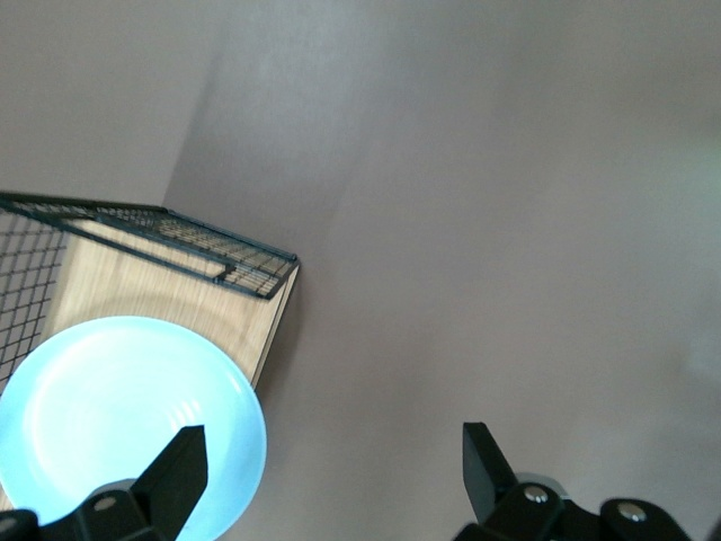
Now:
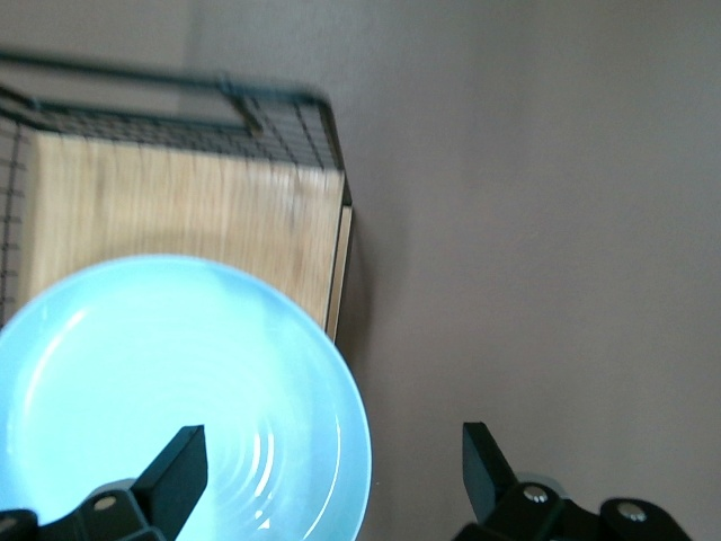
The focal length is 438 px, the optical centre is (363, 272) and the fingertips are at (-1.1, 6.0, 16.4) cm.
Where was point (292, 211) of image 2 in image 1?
[247, 299]
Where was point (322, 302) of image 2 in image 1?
[254, 361]
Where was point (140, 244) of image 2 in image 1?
[140, 300]
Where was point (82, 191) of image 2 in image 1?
[108, 255]
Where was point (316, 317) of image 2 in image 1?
[247, 371]
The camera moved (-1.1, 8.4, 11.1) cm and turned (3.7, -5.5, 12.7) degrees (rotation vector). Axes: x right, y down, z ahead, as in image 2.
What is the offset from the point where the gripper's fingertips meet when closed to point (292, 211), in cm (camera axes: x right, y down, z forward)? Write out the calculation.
Match in image 1: (247, 299)
Lens distortion: small
With the camera's turn undone = (247, 299) rotated by (-3.7, 5.5, -12.7) degrees = (302, 347)
Parallax in y = 347 − 211 = 136 px
Pixels from centre = 347 − 272 = 75 px
Depth = (focal length × move down − pixels from centre × move ahead) / parallax = (438 × 8.4 − 75 × 11.1) / 136 = (3679.2 − 832.5) / 136 = 2846.7 / 136 = 20.9 cm
Right of the camera = (x − centre x) × depth / focal length = (292 − 363) × 20.9 / 438 = -3.4 cm
Down from the camera = (y − centre y) × depth / focal length = (211 − 272) × 20.9 / 438 = -2.9 cm
Offset = (right, down, depth) − fingertips = (-3.4, -2.9, 20.9) − (-1.1, 6.0, 16.4) = (-2.3, -8.9, 4.5) cm
Would closing now pinch that exact spot? no
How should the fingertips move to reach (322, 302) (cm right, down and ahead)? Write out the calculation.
Match in image 1: (254, 361)
Lens distortion: small
With the camera's turn undone = (254, 361) rotated by (-3.7, 5.5, -12.7) degrees = (321, 406)
Parallax in y = 406 − 302 = 104 px
Pixels from centre = 406 − 272 = 134 px
Depth = (focal length × move down − pixels from centre × move ahead) / parallax = (438 × 8.4 − 134 × 11.1) / 104 = (3679.2 − 1487.4) / 104 = 2191.8 / 104 = 21.1 cm
Right of the camera = (x − centre x) × depth / focal length = (322 − 363) × 21.1 / 438 = -2.0 cm
Down from the camera = (y − centre y) × depth / focal length = (302 − 272) × 21.1 / 438 = 1.4 cm
Offset = (right, down, depth) − fingertips = (-2.0, 1.4, 21.1) − (-1.1, 6.0, 16.4) = (-0.9, -4.6, 4.7) cm
Would closing now pinch that exact spot? no
